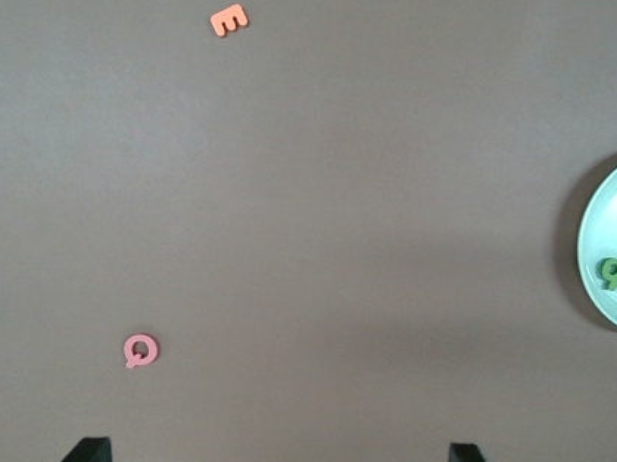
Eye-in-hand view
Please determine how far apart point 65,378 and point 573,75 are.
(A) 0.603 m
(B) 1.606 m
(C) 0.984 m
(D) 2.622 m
(A) 0.603 m

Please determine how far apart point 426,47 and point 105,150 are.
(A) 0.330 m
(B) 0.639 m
(A) 0.330 m

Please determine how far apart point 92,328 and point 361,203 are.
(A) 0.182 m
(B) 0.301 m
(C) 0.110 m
(B) 0.301 m

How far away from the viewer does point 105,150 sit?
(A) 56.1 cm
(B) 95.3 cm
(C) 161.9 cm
(A) 56.1 cm

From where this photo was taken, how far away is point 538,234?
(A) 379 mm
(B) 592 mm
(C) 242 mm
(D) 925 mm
(B) 592 mm

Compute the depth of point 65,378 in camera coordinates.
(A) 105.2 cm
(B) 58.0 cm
(B) 58.0 cm

